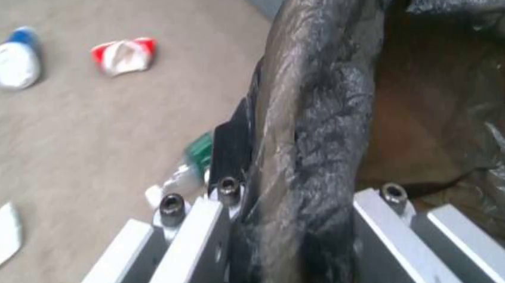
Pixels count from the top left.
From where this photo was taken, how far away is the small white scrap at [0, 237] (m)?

0.473 metres.

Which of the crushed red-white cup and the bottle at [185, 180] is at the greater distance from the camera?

The crushed red-white cup.

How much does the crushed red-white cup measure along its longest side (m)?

0.138 metres.

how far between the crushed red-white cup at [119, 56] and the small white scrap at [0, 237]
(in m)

0.344 metres.

